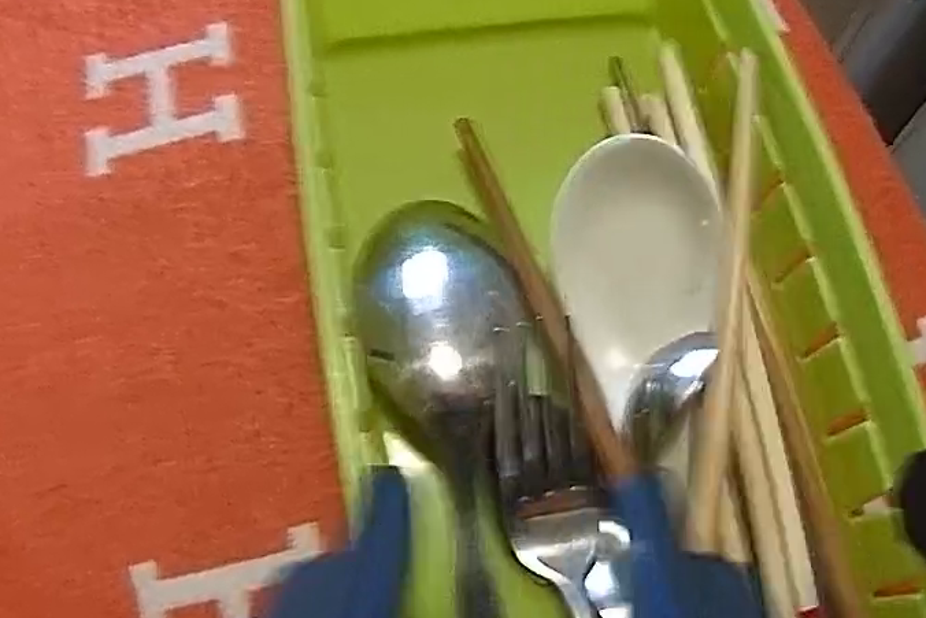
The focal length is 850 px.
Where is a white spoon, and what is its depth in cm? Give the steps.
Position in the image: (637, 225)
Opposite edges: (561, 300), (722, 246)
Span in pixels = √((722 - 561)² + (300 - 246)²) = 170 px
Physical span ≈ 4.1 cm
Distance = focal length × physical span / span in pixels = 850 × 4.1 / 170 = 20.5 cm
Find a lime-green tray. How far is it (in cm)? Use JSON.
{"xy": [492, 8], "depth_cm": 24.0}
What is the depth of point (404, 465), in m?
0.19
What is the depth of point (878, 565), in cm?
17.3
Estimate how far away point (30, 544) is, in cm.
16.8
